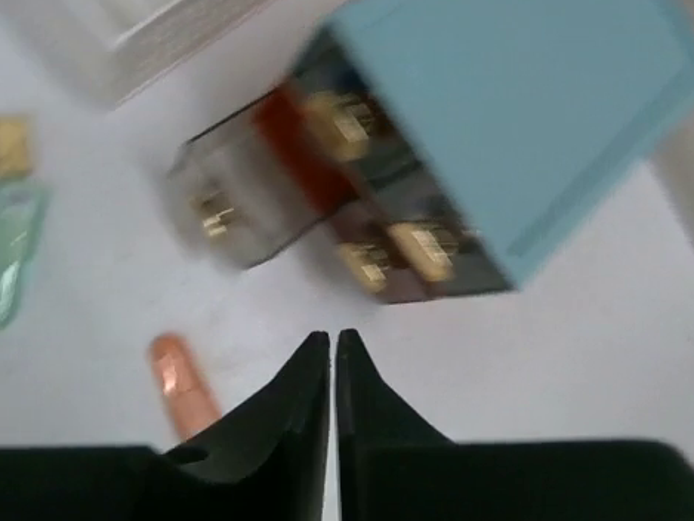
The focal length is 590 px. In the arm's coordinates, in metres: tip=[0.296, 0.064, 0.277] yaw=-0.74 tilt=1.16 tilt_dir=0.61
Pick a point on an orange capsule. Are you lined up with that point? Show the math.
Orange capsule: at (190, 398)
Spot straight below the gripper: (175, 384)
Offset right in the image ≈ 0.010 m
Offset up in the image ≈ -0.009 m
Image right, in the arm's axes = (cos(yaw), sin(yaw)) = (cos(-0.74), sin(-0.74)) = (0.738, -0.674)
Image up, in the arm's axes = (-sin(yaw), cos(yaw)) = (0.674, 0.738)
Move = offset right * image right + offset up * image up = 0.010 * (0.738, -0.674) + (-0.009) * (0.674, 0.738) = (0.001, -0.013) m
New position = tip + move = (0.296, 0.064) + (0.001, -0.013) = (0.297, 0.051) m
Length of the move = sqrt(0.001^2 + (-0.013)^2) = 0.013 m
Lined up (within 0.02 m)? 0.013 < 0.02, so yes
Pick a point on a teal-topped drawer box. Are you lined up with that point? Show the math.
Teal-topped drawer box: at (486, 91)
Spot straight below the gripper: (175, 384)
Offset right in the image ≈ 0.121 m
Offset up in the image ≈ 0.143 m
Image right, in the arm's axes = (cos(yaw), sin(yaw)) = (cos(-0.74), sin(-0.74)) = (0.738, -0.674)
Image up, in the arm's axes = (-sin(yaw), cos(yaw)) = (0.674, 0.738)
Move = offset right * image right + offset up * image up = 0.121 * (0.738, -0.674) + 0.143 * (0.674, 0.738) = (0.186, 0.024) m
New position = tip + move = (0.296, 0.064) + (0.186, 0.024) = (0.482, 0.088) m
Length of the move = sqrt(0.186^2 + 0.024^2) = 0.188 m
Lined up (within 0.02 m)? 0.188 >= 0.02, so no
